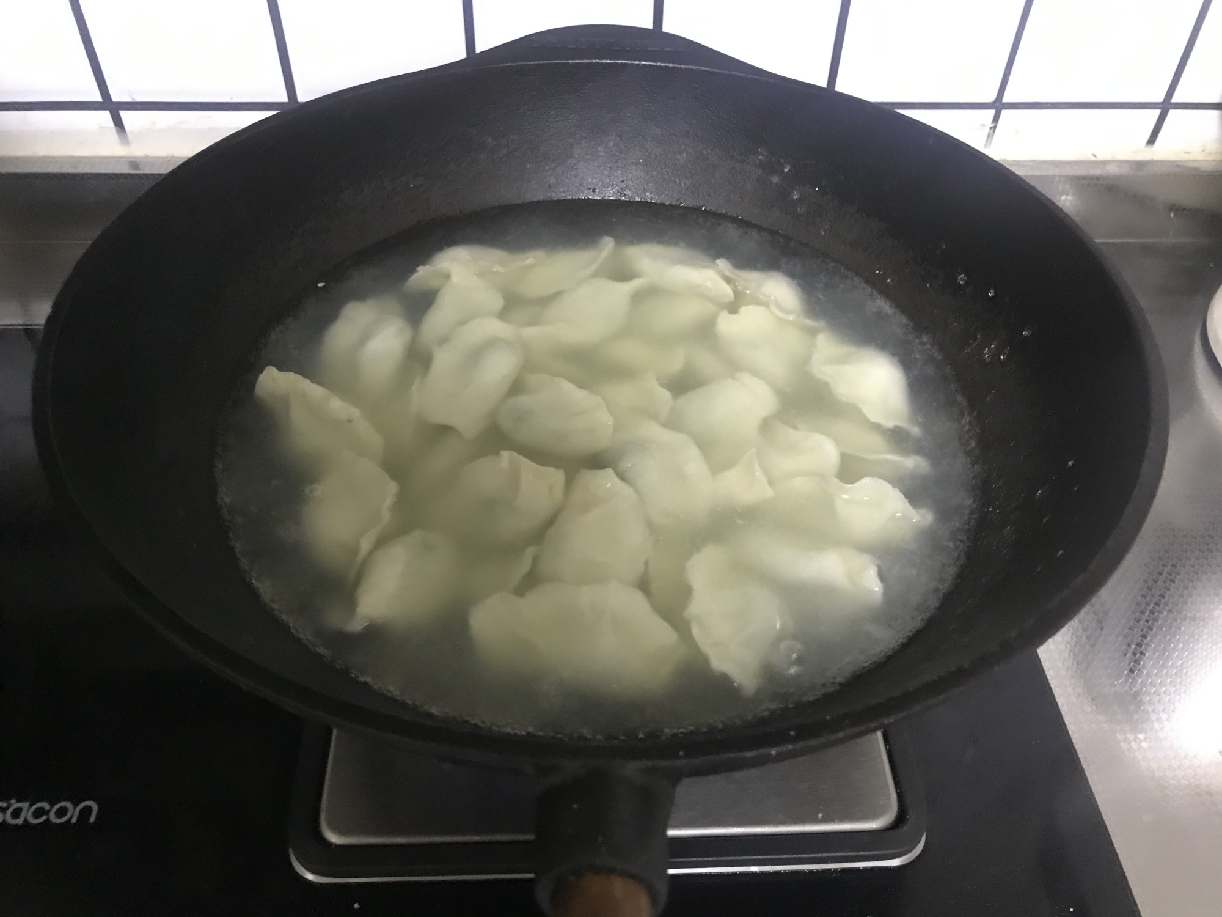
Question: Hey, how wide's the dumpling located at 579,638?
Answer: 3.3 cm.

Question: How big is the dumpling located at 579,638 along its longest side?
Answer: 7.3 cm.

